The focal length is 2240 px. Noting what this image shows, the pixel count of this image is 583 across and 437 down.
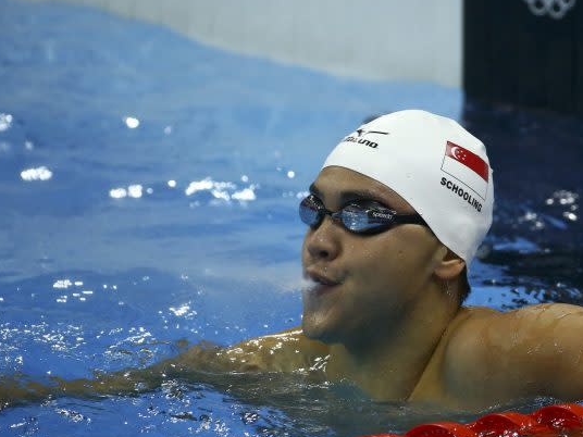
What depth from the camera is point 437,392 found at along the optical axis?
5936 millimetres

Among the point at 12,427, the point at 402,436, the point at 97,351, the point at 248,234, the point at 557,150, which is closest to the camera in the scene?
the point at 402,436

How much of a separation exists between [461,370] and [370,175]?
0.57 metres

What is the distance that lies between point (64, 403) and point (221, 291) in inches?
121

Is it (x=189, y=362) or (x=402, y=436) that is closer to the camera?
(x=402, y=436)

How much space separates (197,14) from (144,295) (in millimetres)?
8277

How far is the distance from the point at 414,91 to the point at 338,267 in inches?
406

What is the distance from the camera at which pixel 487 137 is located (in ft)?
46.4

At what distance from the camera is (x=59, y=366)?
7405 mm

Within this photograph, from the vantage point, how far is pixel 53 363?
7.46 m

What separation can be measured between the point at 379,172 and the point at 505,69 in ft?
32.1

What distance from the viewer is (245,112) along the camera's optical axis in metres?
14.8

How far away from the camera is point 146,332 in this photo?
27.1 feet

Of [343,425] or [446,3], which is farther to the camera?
[446,3]

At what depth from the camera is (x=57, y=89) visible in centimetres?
1464

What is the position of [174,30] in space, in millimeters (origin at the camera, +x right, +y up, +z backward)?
(-900, 1444, -17284)

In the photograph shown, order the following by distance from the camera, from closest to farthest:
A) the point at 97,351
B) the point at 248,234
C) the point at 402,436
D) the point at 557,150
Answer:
the point at 402,436 < the point at 97,351 < the point at 248,234 < the point at 557,150

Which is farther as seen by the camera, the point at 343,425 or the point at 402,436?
the point at 343,425

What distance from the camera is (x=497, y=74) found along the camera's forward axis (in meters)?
15.7

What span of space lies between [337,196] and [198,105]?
888cm

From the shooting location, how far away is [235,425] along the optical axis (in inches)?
241

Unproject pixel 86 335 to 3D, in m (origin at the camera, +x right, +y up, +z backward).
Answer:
(-0.74, -0.42, -8.06)

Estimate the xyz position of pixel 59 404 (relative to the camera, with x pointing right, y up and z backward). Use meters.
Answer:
(-0.64, -0.52, -6.23)
